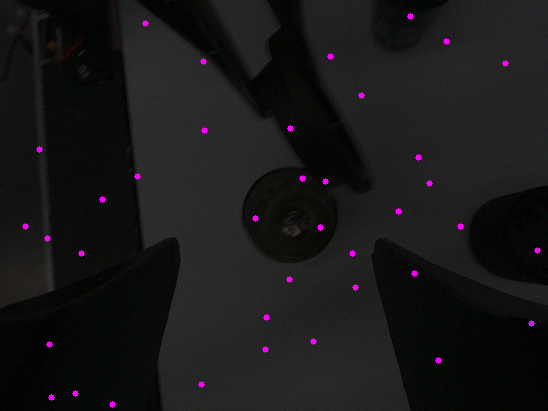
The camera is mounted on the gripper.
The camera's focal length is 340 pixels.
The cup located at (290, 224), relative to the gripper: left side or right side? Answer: right
